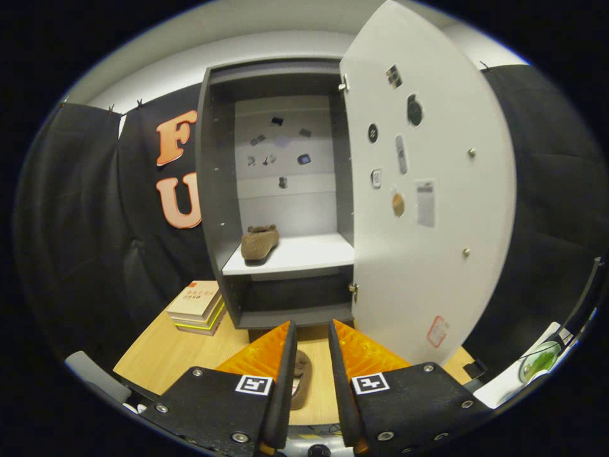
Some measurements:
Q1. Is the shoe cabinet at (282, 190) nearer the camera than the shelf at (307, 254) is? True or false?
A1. false

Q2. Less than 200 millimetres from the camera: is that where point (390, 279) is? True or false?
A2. false

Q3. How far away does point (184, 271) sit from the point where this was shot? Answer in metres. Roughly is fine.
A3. approximately 0.95 metres

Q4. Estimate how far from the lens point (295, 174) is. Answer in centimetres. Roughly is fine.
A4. approximately 70 centimetres

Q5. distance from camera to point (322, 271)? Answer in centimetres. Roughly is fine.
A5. approximately 81 centimetres

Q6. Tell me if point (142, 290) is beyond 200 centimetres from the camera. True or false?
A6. false

